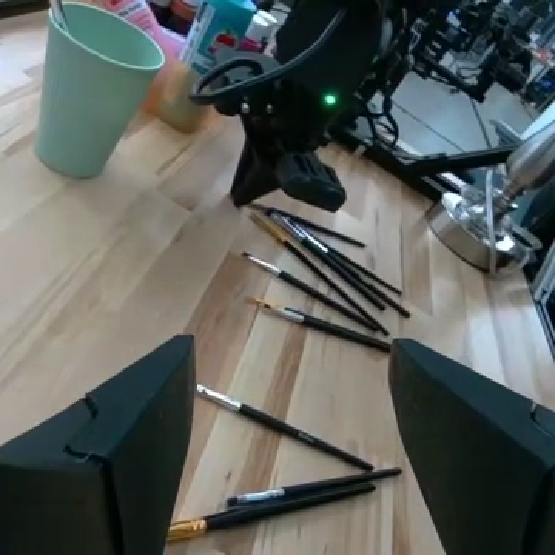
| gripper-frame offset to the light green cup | 10.5 cm left, 8.1 cm up, 25.3 cm forward |
